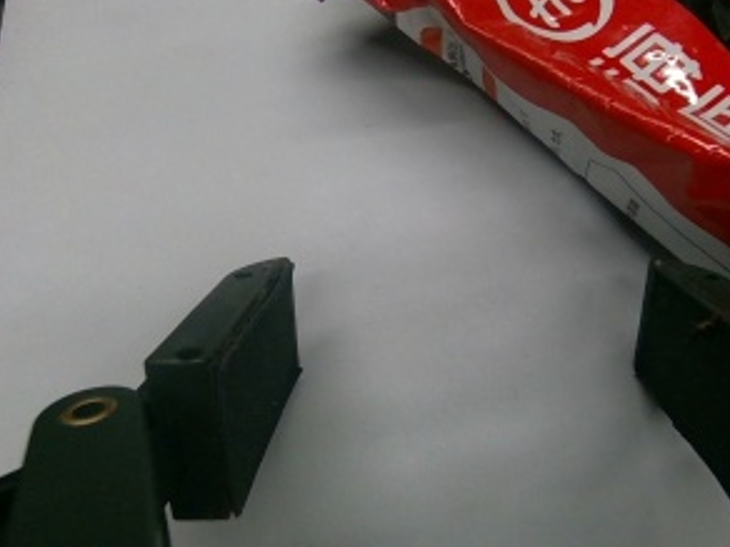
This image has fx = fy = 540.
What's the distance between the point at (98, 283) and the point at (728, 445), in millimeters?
The distance is about 124 millimeters.

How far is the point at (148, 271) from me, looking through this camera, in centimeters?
Estimated at 12.7 centimeters.

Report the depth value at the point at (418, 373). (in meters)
0.109 meters or so.

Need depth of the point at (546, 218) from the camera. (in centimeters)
Roughly 12.1 centimeters.

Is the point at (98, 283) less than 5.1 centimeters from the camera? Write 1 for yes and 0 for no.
0

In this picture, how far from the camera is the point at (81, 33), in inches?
Its depth is about 6.7 inches.

